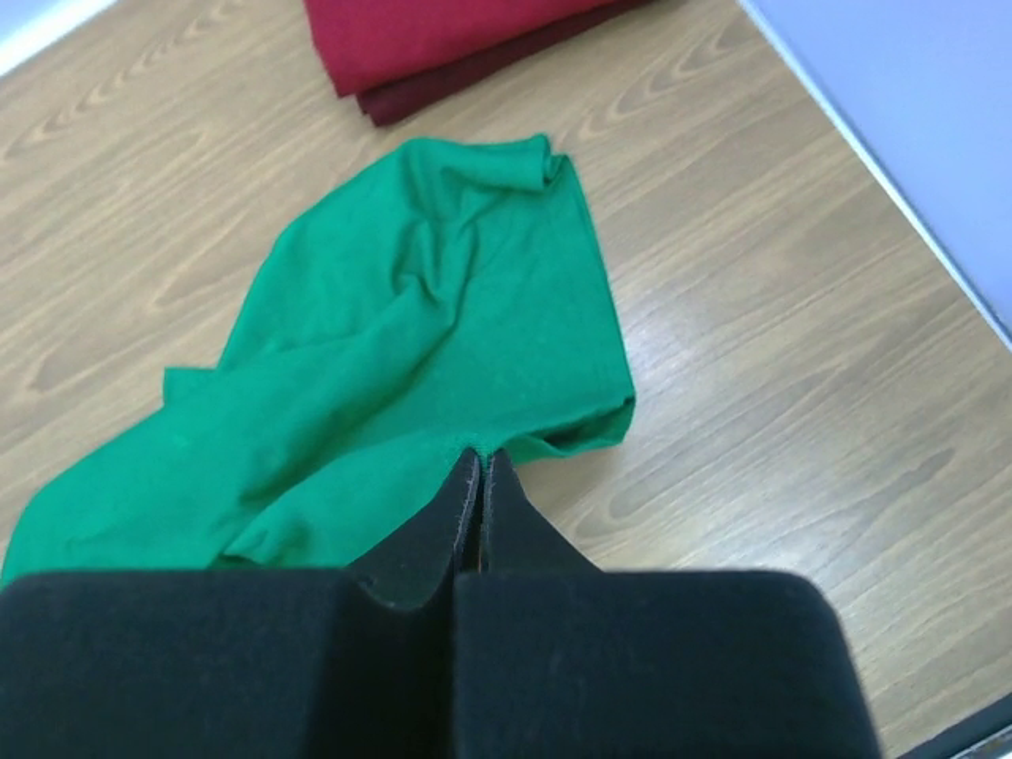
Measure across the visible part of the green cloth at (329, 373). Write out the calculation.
Physical size ~ 40.6 cm
Endpoints: (25, 510), (598, 253)
Size in pixels = sqrt((598 - 25)**2 + (510 - 253)**2) = 628 px
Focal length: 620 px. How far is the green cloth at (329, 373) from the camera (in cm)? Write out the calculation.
Depth = focal length * physical size / size in pixels = 620 * 40.6 / 628 = 40.1 cm
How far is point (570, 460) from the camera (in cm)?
37.9
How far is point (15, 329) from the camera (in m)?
0.439
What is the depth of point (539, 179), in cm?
38.5
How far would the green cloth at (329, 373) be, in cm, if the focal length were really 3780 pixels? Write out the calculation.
Depth = focal length * physical size / size in pixels = 3780 * 40.6 / 628 = 244.4 cm
